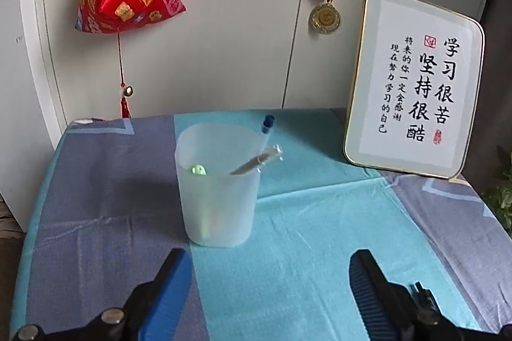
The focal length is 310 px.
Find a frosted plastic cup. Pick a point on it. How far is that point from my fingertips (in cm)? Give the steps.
Where the fingertips would meet: at (274, 257), depth ≈ 13.1 cm
Frosted plastic cup: at (218, 200), depth ≈ 24.3 cm
Ahead = object depth - fingertip depth = 24.3 - 13.1 = 11.2 cm
Right of the fingertips ≈ -4.5 cm
Down from the fingertips ≈ -1.5 cm
Total distance = sqrt(ahead^2 + right^2 + down^2) = sqrt(11.2^2 + (-4.5)^2 + (-1.5)^2) = 12.2 cm
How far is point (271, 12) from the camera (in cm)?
56.8
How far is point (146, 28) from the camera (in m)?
0.519
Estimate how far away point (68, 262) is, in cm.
24.1
